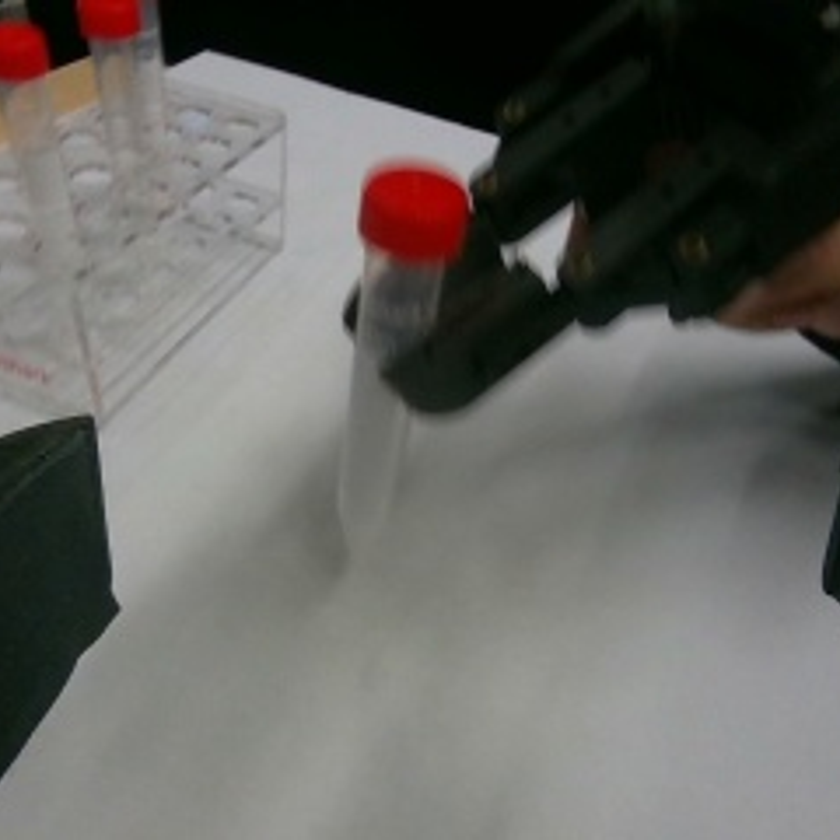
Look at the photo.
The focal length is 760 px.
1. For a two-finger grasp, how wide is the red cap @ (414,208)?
0.8 inches.
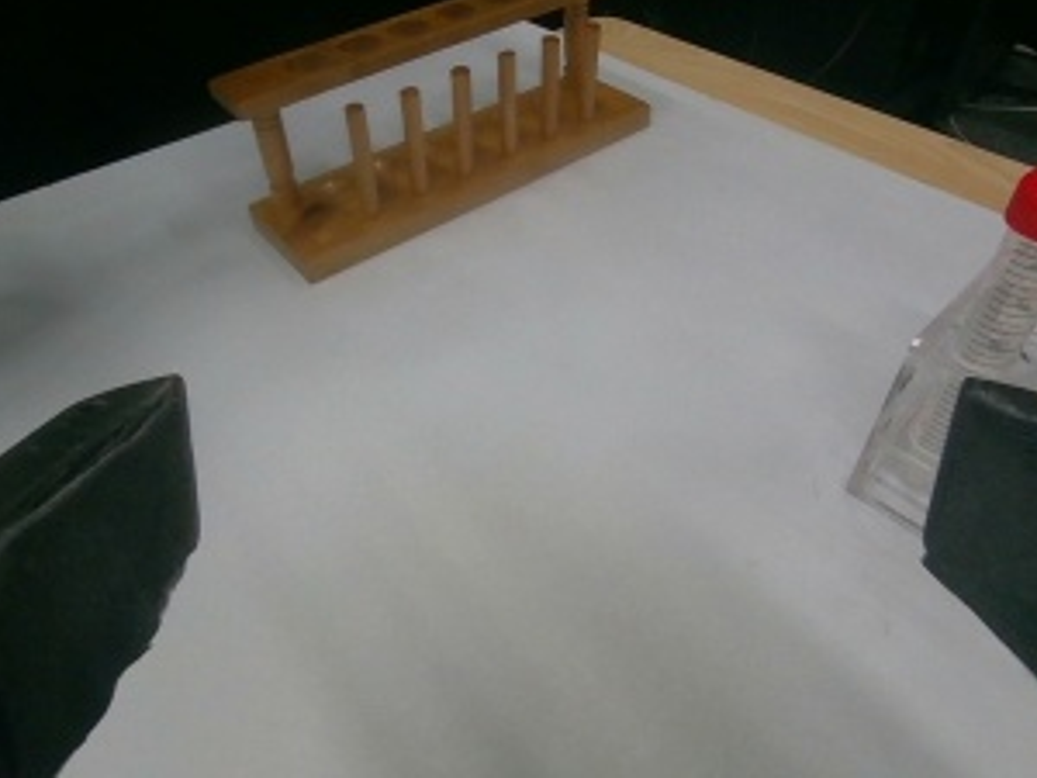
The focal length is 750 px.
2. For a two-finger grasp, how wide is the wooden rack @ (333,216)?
4.0 inches.
